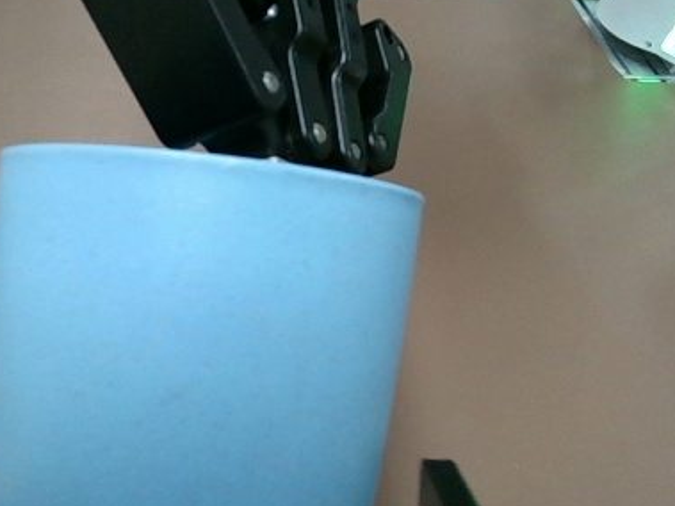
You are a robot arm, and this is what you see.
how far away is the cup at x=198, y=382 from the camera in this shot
Approximately 10.9 cm
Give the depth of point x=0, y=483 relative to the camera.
Approximately 11.7 cm
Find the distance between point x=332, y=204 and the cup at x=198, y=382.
Approximately 3.6 cm
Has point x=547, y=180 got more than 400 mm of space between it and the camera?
Yep
